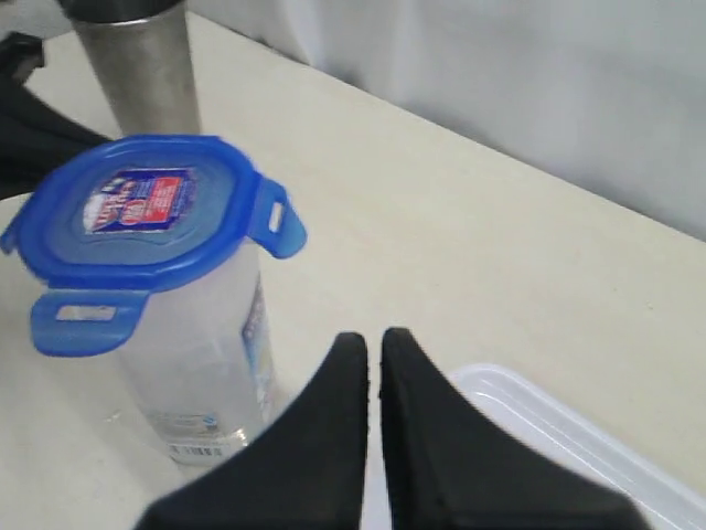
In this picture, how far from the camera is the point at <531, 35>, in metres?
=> Around 0.465 m.
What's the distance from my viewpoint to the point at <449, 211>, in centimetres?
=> The depth is 49.3 cm.
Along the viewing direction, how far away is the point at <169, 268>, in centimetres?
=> Roughly 18.2 cm.
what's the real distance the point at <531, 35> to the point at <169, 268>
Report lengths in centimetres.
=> 40.0 cm
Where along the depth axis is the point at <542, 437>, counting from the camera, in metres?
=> Approximately 0.336 m.
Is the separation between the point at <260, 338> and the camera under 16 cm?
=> No
